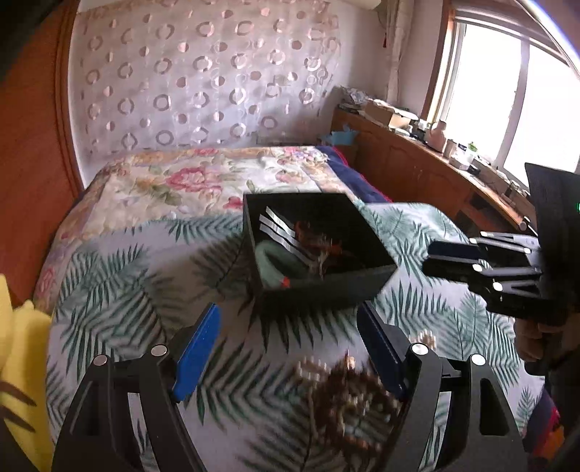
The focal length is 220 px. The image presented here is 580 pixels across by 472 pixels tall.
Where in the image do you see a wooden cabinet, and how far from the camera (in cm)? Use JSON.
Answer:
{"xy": [428, 174], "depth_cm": 119.0}

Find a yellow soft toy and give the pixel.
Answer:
[18,363]

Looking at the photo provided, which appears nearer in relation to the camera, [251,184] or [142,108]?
[251,184]

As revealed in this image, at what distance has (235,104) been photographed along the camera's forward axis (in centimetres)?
156.2

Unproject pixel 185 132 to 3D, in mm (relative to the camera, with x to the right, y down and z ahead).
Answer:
(-880, -970, 1559)

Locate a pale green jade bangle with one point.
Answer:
(270,267)

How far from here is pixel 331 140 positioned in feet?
5.379

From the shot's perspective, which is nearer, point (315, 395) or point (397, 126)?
point (315, 395)

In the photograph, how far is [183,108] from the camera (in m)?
1.406

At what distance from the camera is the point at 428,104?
4.364 ft

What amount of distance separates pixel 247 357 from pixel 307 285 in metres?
0.080

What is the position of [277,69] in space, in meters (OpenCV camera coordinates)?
(-0.101, -1.496, 1.442)

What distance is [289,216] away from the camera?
26.1 cm

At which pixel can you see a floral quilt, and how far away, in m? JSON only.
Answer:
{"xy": [203, 178], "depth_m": 0.926}

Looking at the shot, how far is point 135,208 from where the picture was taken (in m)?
0.686

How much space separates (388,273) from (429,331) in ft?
0.327

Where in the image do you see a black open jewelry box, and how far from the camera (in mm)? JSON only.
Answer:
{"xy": [363, 287], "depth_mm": 192}

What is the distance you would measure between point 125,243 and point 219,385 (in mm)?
211

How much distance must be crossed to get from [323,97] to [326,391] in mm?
2230

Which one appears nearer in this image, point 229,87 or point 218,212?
point 218,212

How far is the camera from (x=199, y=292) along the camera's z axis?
205 millimetres

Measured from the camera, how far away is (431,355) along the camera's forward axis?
2.52 inches
